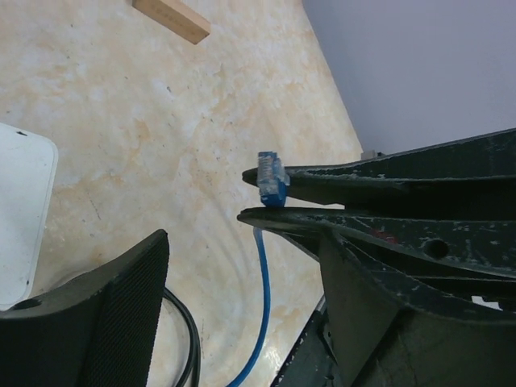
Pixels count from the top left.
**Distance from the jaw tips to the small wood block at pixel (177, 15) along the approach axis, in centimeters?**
about 26.3 cm

